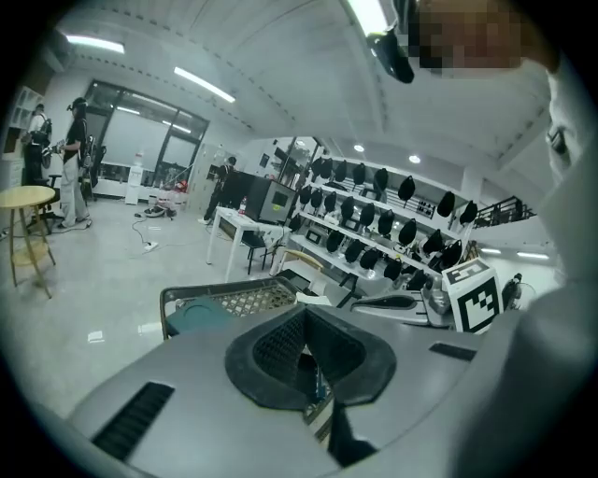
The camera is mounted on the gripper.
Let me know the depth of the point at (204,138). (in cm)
Roughly 289.9 centimeters from the viewpoint.
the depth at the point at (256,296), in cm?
Approximately 59.0 centimeters.
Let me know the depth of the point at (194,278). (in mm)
Looks like 1293 millimeters.
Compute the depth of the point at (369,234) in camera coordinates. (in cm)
About 182.7 centimeters from the camera.
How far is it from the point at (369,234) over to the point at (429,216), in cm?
About 700.9 centimeters.
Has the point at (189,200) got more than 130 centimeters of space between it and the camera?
yep
